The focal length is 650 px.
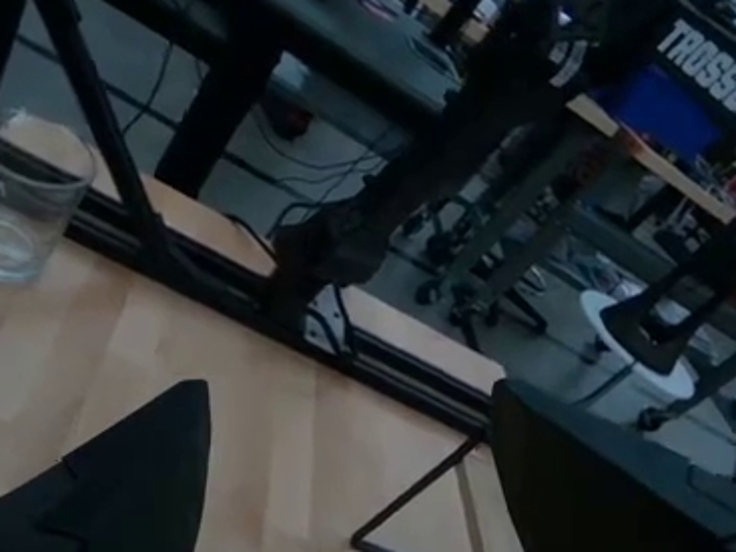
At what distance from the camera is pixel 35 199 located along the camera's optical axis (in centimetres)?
50.0

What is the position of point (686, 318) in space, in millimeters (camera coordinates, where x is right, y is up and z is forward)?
(883, -120, 1931)

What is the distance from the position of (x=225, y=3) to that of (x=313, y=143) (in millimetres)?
2369

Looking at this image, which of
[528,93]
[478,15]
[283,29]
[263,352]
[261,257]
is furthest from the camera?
[478,15]

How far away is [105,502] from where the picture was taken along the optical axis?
0.203 feet

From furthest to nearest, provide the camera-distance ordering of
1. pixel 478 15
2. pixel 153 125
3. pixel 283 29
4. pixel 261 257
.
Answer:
pixel 153 125
pixel 478 15
pixel 283 29
pixel 261 257

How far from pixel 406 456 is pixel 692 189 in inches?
83.84

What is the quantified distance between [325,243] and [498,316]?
8.642 feet

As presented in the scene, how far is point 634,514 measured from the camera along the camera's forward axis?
7.2 centimetres

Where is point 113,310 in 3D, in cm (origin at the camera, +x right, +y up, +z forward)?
(-24.1, -3.2, 59.6)

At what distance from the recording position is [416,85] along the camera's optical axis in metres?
1.03

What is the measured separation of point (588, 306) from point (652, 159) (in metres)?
0.78

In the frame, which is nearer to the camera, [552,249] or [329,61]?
[329,61]

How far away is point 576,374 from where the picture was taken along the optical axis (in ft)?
10.61

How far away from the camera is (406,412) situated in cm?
76.6

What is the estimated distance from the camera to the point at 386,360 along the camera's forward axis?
0.79 m

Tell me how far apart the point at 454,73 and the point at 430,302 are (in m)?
1.67

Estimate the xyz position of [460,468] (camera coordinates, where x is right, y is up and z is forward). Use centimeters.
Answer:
(6.8, -14.5, 49.9)

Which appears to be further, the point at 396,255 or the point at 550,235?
the point at 396,255

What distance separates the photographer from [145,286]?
647 mm

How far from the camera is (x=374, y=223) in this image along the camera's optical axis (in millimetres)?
625

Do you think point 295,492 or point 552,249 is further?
point 552,249

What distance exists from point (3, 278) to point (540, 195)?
7.826 feet
